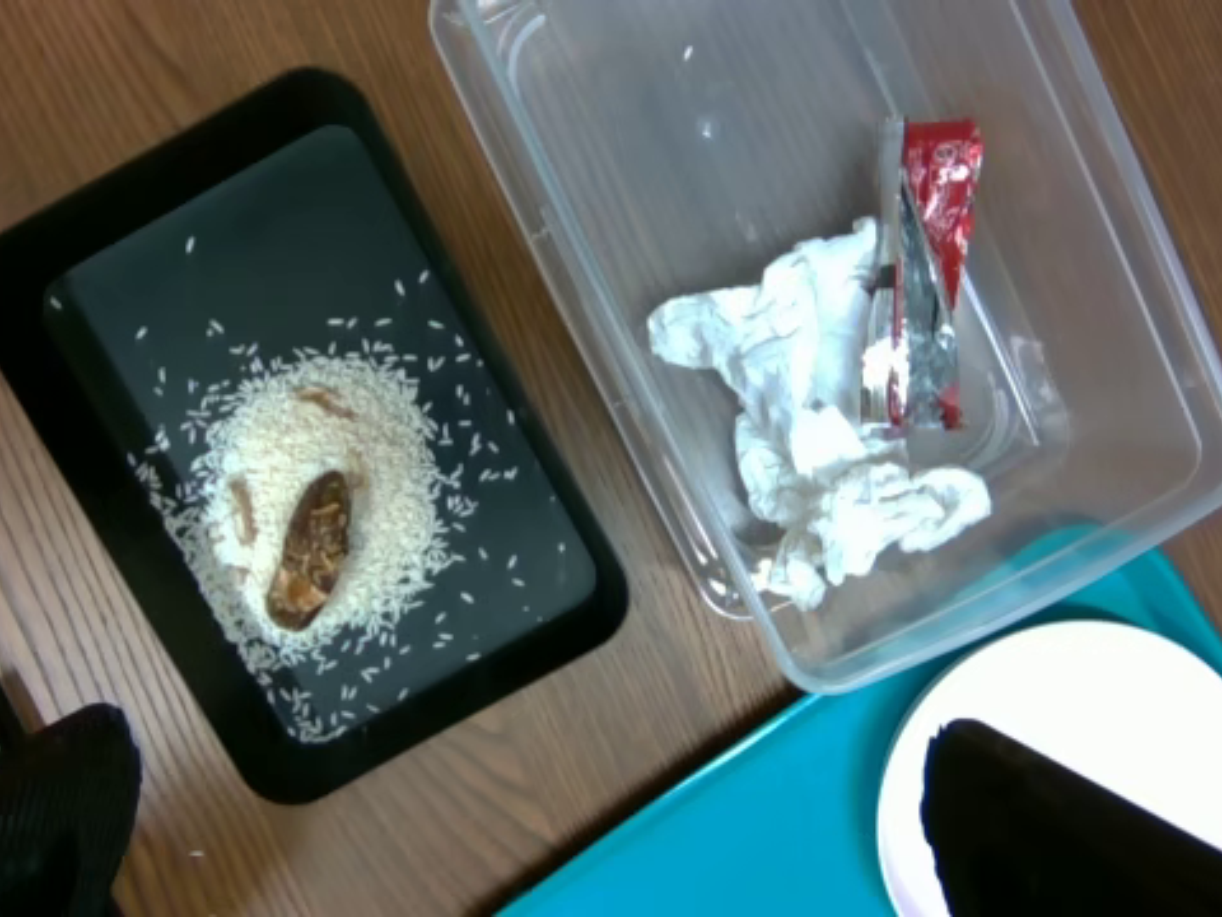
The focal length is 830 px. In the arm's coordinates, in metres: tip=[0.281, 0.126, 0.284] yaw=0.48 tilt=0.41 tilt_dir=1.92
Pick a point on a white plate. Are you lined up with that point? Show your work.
White plate: at (1088, 689)
Where the gripper would land: (496, 502)
Error right in the picture: about 0.284 m
Error up in the picture: about -0.089 m
Picture right, in the arm's axes = (cos(yaw), sin(yaw)) = (cos(0.48), sin(0.48)) = (0.887, 0.462)
Picture up, in the arm's axes = (-sin(yaw), cos(yaw)) = (-0.462, 0.887)
Move = error right * picture right + error up * picture up = 0.284 * (0.887, 0.462) + (-0.089) * (-0.462, 0.887) = (0.293, 0.052) m
Goal = tip + move = (0.281, 0.126) + (0.293, 0.052) = (0.574, 0.178) m
Length of the move = sqrt(0.293^2 + 0.052^2) = 0.298 m
Lined up (within 0.02 m)? 0.298 >= 0.02, so no
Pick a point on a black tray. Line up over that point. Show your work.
Black tray: at (273, 187)
Where the gripper would land: (496, 502)
Error right in the picture: about -0.100 m
Error up in the picture: about 0.141 m
Picture right, in the arm's axes = (cos(yaw), sin(yaw)) = (cos(0.48), sin(0.48)) = (0.887, 0.462)
Picture up, in the arm's axes = (-sin(yaw), cos(yaw)) = (-0.462, 0.887)
Move = error right * picture right + error up * picture up = -0.100 * (0.887, 0.462) + 0.141 * (-0.462, 0.887) = (-0.154, 0.079) m
Goal = tip + move = (0.281, 0.126) + (-0.154, 0.079) = (0.127, 0.205) m
Length of the move = sqrt((-0.154)^2 + 0.079^2) = 0.173 m
Lined up before moving (within 0.02 m)? 0.173 >= 0.02, so no
